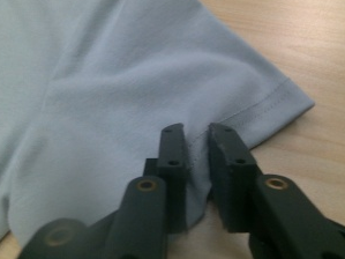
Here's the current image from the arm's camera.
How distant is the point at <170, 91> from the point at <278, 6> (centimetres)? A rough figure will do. approx 10 centimetres
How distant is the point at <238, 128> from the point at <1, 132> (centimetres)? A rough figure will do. approx 10 centimetres
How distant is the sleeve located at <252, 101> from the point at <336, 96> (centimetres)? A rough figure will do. approx 5 centimetres
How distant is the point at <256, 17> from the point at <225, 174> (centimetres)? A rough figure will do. approx 12 centimetres
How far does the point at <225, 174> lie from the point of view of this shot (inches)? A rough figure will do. It's 3 inches away.
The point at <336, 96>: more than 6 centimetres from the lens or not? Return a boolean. True
